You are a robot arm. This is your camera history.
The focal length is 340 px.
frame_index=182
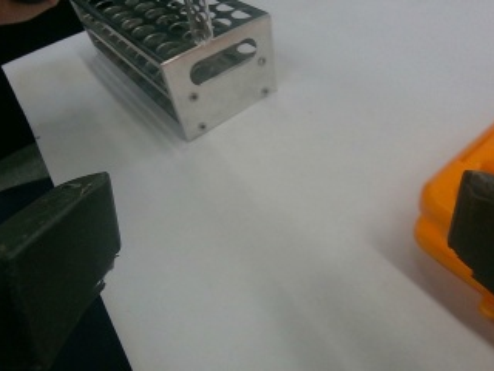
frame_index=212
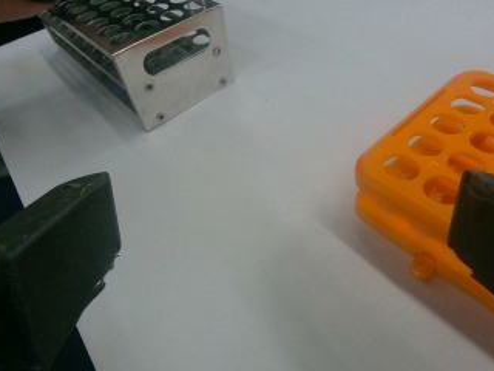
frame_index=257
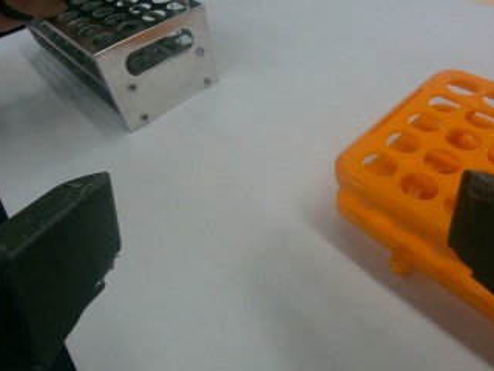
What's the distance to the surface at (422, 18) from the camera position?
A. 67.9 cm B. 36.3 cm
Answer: B.
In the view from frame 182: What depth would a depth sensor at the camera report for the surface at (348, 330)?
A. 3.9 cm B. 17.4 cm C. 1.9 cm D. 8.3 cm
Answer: B.
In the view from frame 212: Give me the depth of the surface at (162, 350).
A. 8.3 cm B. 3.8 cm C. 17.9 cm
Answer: C.
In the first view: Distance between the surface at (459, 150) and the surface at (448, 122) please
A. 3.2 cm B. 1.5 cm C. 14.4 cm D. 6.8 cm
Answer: A.
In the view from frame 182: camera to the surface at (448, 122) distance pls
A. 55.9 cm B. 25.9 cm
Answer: B.
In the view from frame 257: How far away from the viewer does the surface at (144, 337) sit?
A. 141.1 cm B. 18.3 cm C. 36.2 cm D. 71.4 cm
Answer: B.
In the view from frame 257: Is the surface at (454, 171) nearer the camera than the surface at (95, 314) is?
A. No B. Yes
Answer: B.
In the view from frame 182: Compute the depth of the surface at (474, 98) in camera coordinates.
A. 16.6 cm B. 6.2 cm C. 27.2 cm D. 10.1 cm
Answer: C.
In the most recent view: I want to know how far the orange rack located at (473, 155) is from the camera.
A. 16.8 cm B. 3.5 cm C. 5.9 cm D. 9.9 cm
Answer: A.
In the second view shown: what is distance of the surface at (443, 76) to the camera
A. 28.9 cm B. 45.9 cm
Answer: A.
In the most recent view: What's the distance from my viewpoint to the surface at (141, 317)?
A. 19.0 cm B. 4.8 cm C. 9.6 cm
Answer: A.
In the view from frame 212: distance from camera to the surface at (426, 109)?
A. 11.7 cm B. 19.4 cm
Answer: B.
